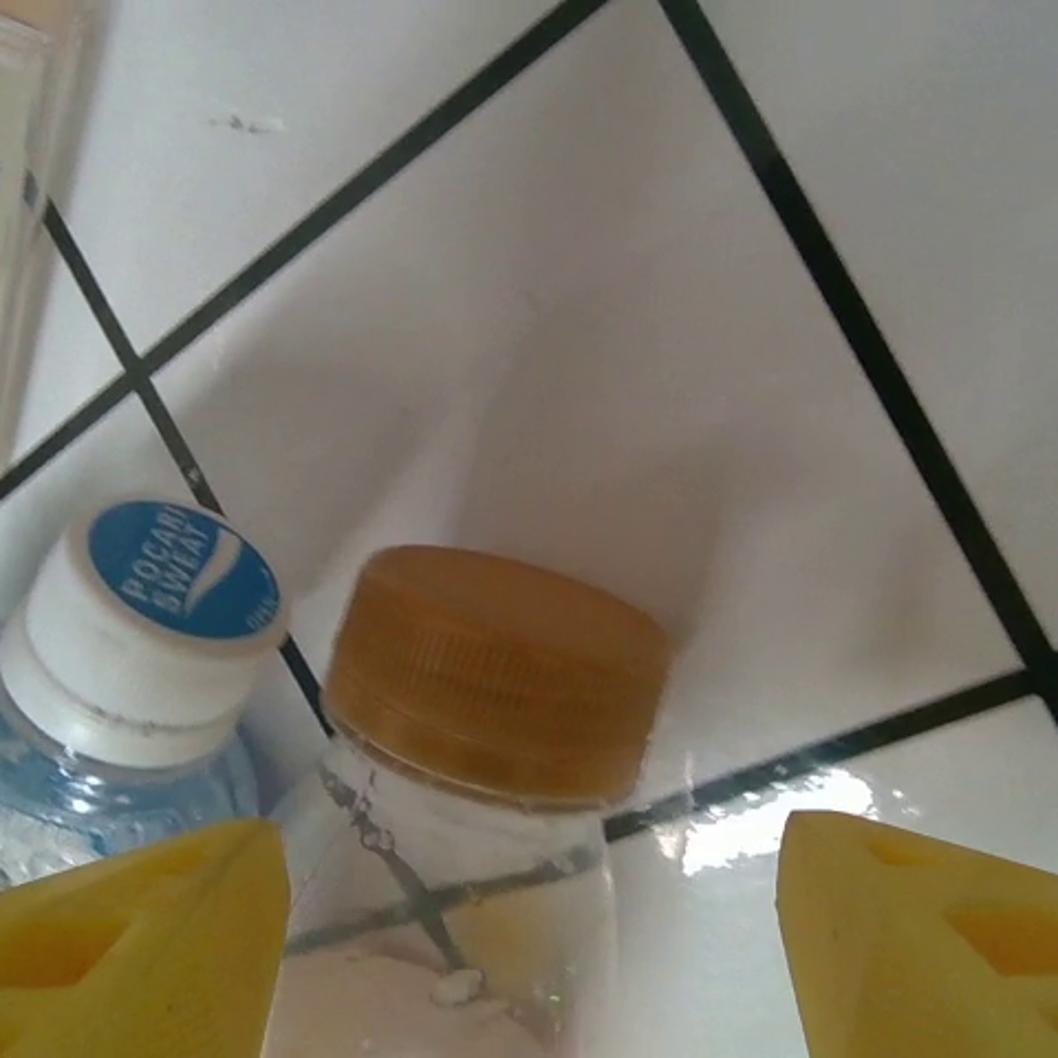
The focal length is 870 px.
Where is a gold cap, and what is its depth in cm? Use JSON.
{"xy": [501, 677], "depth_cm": 8.9}
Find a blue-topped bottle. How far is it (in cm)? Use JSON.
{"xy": [51, 739], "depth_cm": 10.6}
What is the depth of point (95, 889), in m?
0.07
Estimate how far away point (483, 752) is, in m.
0.09
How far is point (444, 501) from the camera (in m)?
0.13
